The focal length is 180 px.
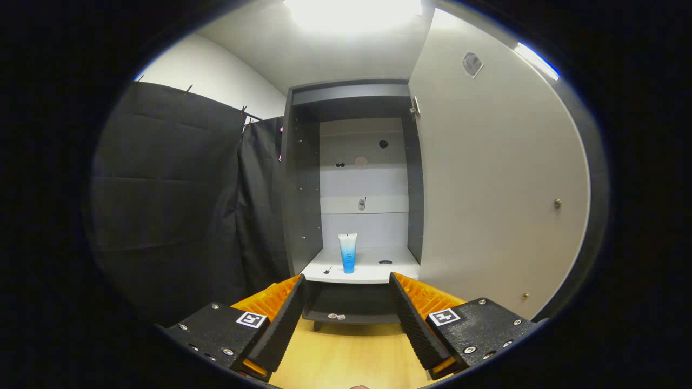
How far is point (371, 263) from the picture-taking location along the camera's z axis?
531 mm

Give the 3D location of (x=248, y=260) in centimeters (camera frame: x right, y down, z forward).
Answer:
(-67.3, 44.5, 96.1)

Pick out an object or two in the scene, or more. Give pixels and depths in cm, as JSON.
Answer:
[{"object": "tall grey cabinet", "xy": [303, 178], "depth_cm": 53.4}]

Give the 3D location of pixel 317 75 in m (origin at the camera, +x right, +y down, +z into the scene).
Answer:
(-0.455, -1.960, 1.786)

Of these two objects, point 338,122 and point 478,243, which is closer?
point 478,243

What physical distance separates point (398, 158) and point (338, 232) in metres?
0.418

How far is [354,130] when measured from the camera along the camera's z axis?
0.699 metres

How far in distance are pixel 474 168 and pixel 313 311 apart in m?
0.625

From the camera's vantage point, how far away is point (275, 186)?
3.564 feet

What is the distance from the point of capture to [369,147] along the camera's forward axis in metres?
0.692

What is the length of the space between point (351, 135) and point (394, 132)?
0.605 ft

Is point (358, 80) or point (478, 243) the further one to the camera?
point (358, 80)

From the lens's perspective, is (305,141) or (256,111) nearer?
(305,141)

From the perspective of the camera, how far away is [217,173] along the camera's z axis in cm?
91.8

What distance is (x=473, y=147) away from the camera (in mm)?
196

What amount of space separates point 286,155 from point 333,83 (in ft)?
0.941

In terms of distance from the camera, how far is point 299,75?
1.733 m

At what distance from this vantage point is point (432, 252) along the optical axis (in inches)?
13.38
